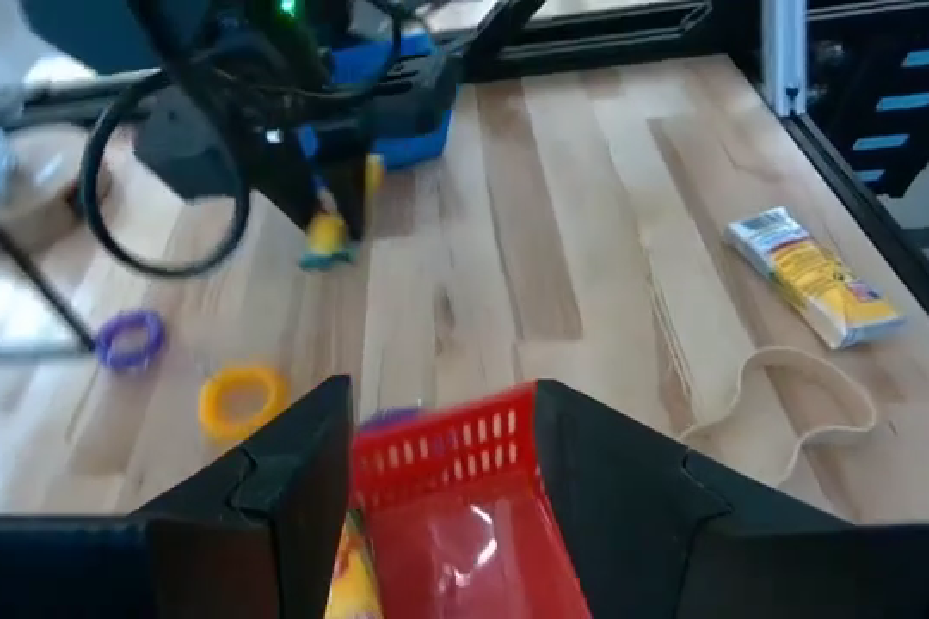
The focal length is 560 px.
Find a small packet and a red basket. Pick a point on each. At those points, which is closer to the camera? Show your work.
Small packet: at (843, 308), depth: about 28.8 cm
Red basket: at (473, 561), depth: about 25.3 cm
Depths: 25.3 < 28.8
Closer: red basket
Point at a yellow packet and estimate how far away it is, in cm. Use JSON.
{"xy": [355, 592], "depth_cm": 22.1}
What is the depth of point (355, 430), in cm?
30.6
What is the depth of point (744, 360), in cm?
29.7
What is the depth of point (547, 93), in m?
0.497
